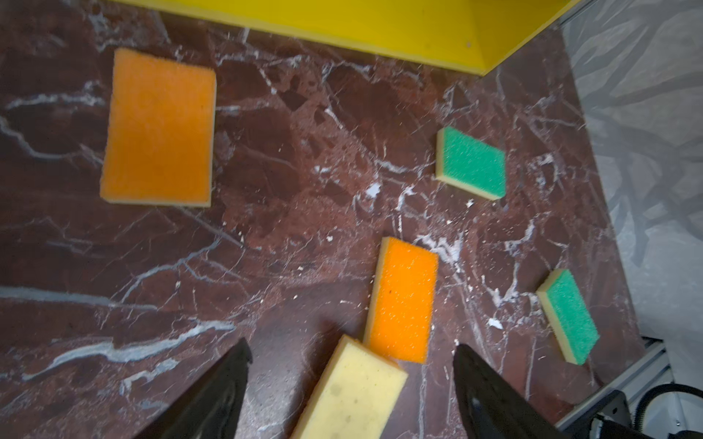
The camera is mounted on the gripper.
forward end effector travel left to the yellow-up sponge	62 mm.
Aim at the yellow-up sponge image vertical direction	Down.
